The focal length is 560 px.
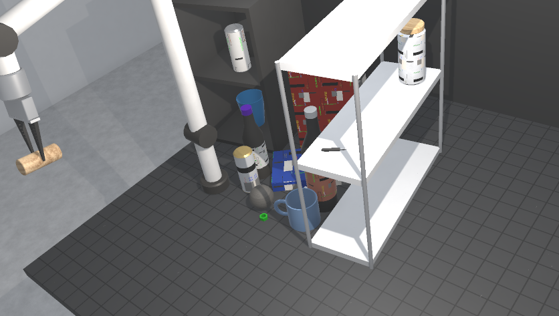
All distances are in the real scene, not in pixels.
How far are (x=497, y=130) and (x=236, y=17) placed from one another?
0.87 metres

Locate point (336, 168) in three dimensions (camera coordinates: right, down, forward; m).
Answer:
(0.120, 0.021, 1.179)

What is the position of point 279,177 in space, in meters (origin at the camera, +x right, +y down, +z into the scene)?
(-0.001, 0.054, 1.556)

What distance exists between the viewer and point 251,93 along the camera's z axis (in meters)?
1.80

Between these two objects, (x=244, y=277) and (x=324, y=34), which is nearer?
(x=324, y=34)

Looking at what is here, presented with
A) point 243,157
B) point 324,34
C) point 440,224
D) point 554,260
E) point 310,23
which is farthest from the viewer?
point 310,23

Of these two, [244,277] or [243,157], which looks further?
[243,157]

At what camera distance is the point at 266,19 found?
4.868ft

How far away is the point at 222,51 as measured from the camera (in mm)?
1755

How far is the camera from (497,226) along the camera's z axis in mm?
1334

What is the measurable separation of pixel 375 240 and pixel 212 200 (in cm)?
48.5

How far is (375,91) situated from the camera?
4.555ft

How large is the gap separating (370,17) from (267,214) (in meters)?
0.59

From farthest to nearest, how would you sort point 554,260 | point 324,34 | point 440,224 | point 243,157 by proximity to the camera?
point 243,157, point 440,224, point 554,260, point 324,34

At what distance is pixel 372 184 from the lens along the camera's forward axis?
4.905 feet

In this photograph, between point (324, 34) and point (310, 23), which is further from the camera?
point (310, 23)

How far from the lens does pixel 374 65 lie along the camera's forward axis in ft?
6.47

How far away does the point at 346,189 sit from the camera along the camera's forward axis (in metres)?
1.52

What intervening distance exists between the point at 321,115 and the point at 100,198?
65.00 inches

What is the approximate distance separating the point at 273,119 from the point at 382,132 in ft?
1.48

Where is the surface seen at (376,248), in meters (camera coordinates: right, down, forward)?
(0.230, 0.215, 1.316)

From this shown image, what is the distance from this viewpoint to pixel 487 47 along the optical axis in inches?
65.06

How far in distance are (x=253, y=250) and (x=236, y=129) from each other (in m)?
0.53
